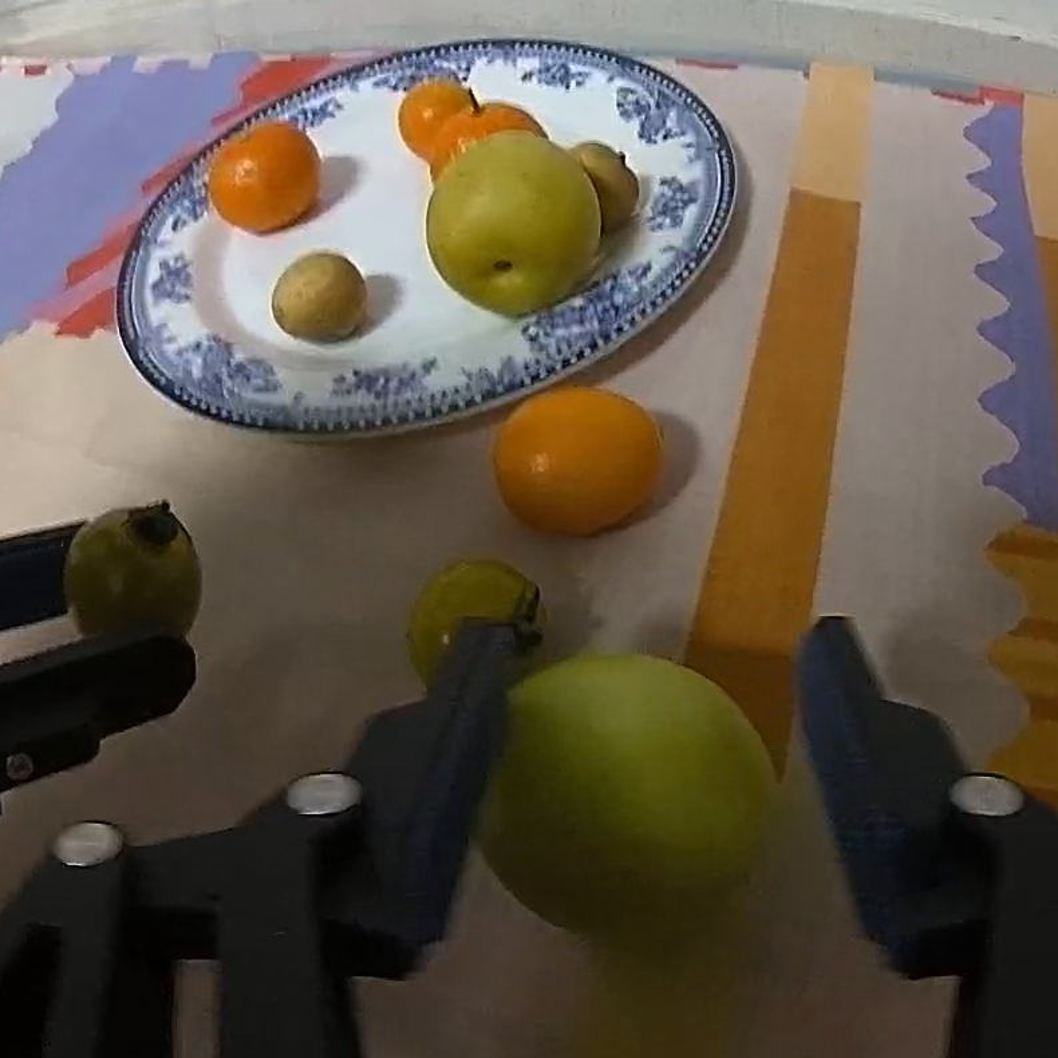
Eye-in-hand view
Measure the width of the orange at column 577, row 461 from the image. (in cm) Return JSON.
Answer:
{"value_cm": 3.9}
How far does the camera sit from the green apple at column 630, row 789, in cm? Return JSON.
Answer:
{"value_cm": 10.3}
